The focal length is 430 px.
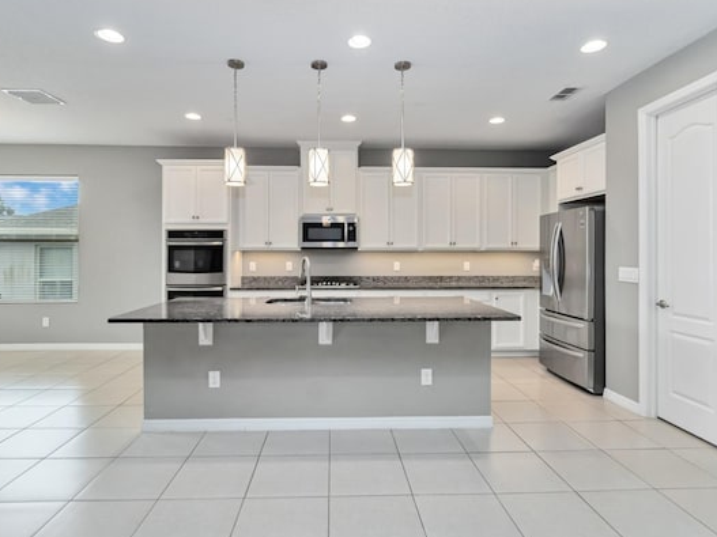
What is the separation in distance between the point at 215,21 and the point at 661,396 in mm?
4168

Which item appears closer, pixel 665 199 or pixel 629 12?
pixel 629 12

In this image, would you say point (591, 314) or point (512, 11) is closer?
point (512, 11)

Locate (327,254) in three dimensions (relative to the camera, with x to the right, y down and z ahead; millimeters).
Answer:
(-431, -184, 5864)

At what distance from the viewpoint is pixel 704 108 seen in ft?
9.79

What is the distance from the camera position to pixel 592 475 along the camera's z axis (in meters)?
2.51

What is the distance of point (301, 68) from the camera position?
3395 mm

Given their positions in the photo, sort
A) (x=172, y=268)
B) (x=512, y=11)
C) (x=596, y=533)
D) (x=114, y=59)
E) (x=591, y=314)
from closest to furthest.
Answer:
(x=596, y=533) < (x=512, y=11) < (x=114, y=59) < (x=591, y=314) < (x=172, y=268)

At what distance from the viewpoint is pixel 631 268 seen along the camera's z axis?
3.59m

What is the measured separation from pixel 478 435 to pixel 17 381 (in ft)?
14.7

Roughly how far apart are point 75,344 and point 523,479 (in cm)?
571

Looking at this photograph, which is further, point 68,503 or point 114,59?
point 114,59

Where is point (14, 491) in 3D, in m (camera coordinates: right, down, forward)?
(-1.86, 1.21, 2.29)

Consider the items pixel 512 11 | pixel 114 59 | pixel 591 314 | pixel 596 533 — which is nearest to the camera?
pixel 596 533

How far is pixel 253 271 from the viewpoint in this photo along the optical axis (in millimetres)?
5799

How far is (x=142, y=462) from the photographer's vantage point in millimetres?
2628

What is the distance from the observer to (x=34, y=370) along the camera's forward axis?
185 inches

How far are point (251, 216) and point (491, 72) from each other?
323 centimetres

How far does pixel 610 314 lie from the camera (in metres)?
3.87

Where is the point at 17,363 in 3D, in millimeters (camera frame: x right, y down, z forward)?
(-4015, 1119, 4984)

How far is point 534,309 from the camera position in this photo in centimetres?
539

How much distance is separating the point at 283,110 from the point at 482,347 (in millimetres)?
2960

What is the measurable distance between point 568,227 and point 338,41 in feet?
9.05
